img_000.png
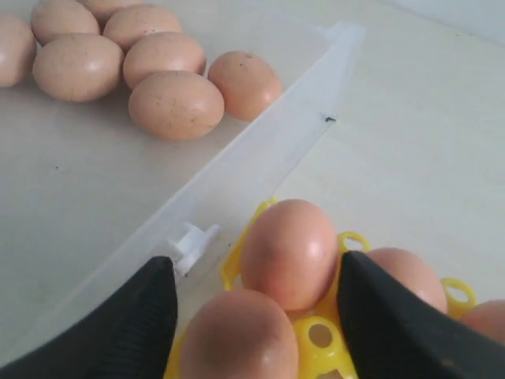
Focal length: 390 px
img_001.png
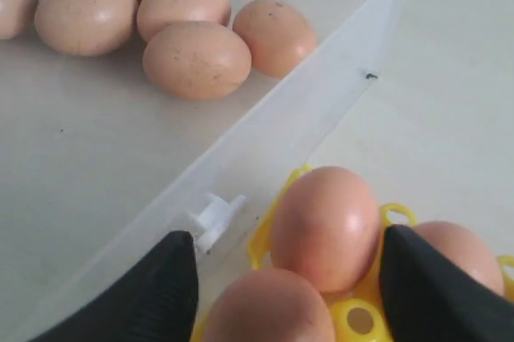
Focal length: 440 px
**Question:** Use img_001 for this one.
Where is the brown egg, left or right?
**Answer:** left

